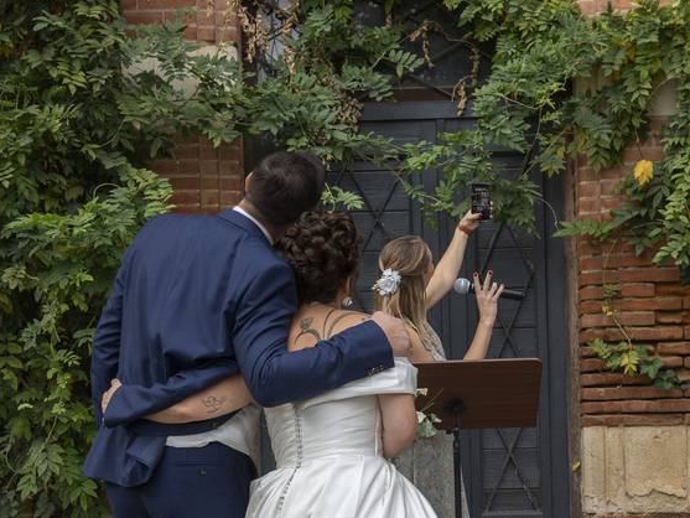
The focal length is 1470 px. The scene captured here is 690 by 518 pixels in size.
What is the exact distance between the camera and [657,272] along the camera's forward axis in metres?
7.22

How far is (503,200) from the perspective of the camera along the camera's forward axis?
7.31 meters

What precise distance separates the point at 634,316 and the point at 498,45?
1516 millimetres

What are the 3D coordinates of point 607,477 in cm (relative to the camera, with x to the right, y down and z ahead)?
(129, 107, 720)

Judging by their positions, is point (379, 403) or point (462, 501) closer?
point (379, 403)

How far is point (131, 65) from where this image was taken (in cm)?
730

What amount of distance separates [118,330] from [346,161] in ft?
9.95

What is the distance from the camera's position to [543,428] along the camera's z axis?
755cm

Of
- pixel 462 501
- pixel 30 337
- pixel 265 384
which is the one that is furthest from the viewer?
pixel 30 337

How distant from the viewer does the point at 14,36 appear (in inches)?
284

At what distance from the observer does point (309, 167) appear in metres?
4.43

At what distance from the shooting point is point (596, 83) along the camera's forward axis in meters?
7.35

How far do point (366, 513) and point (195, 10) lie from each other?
146 inches

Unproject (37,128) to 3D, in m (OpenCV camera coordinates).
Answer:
(-1.46, -0.62, 7.03)

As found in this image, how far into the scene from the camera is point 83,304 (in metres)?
6.83

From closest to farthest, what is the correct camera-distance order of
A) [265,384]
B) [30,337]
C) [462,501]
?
[265,384] → [462,501] → [30,337]

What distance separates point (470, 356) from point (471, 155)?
1440 mm

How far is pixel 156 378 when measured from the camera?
4.36 meters

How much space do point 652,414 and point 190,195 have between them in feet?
8.30

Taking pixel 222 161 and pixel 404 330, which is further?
pixel 222 161

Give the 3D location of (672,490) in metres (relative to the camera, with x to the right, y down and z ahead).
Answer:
(1.59, 1.12, 7.15)

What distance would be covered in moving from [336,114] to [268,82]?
37cm
